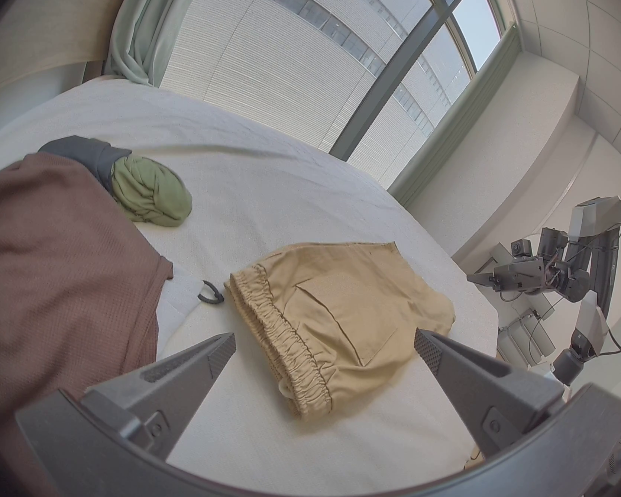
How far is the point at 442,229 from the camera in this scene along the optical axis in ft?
5.82

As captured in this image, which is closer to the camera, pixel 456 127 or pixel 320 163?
pixel 320 163

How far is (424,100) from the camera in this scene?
49.41 inches

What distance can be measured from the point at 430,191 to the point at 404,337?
214.4 cm

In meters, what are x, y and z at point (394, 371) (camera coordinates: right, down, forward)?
(0.101, 0.153, 0.201)

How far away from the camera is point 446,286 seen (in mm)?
577

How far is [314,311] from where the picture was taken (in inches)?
7.91

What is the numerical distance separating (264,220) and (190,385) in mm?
290

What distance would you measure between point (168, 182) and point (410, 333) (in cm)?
39.5

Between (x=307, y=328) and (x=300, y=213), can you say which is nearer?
(x=307, y=328)

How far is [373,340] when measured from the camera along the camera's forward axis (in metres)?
0.21

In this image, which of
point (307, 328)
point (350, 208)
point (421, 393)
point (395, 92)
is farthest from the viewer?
point (395, 92)

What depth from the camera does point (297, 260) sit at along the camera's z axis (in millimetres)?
245

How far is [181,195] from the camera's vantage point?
0.22 m

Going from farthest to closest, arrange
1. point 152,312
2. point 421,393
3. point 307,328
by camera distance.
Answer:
point 421,393, point 307,328, point 152,312

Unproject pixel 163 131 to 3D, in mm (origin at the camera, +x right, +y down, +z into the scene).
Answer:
(-359, -276, 350)

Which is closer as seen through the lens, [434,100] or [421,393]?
[421,393]

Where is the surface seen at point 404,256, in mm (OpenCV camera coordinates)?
(291, 26, 555)

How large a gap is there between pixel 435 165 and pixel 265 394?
2.26m

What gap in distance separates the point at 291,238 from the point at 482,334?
71.0cm

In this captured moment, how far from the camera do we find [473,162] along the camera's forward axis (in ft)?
4.84

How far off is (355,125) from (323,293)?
1489 mm

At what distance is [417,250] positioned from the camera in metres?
0.69
